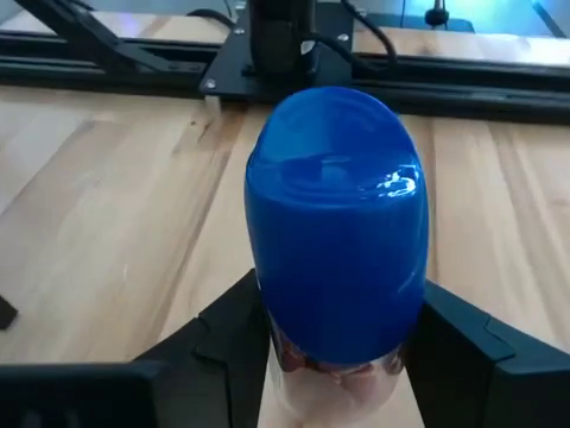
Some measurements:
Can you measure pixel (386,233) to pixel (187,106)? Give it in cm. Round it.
roughly 32 centimetres

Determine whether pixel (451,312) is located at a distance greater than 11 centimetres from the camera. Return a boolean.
false

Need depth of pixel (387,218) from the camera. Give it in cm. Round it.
roughly 7 centimetres

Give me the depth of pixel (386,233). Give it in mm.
roughly 67 millimetres

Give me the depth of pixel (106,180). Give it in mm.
roughly 287 millimetres

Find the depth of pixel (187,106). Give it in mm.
roughly 350 millimetres

